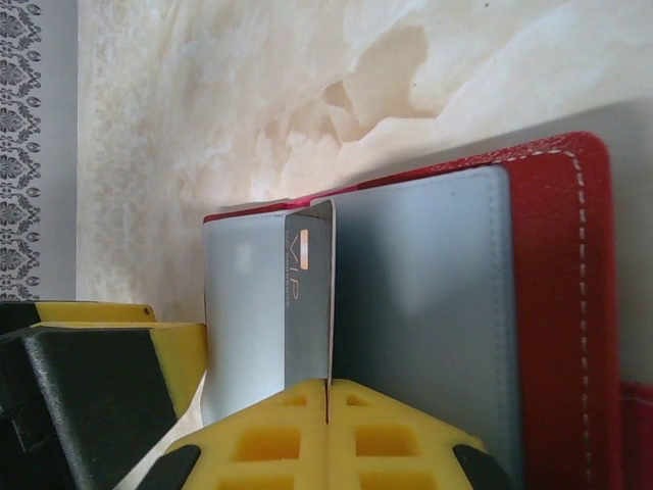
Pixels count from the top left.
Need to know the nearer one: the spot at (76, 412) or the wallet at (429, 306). the wallet at (429, 306)
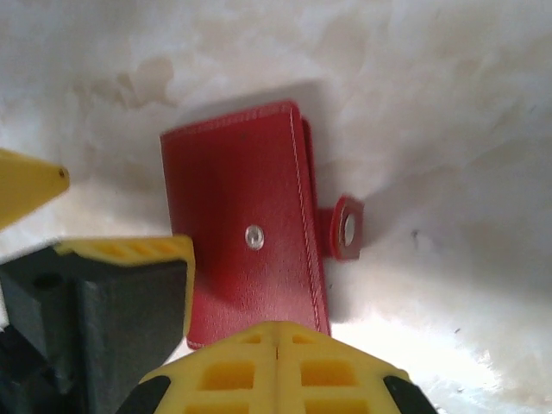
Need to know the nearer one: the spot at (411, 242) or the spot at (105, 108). the spot at (411, 242)
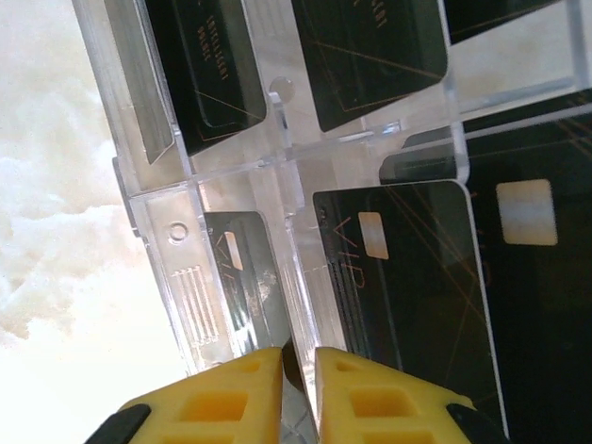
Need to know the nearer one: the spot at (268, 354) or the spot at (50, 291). the spot at (268, 354)
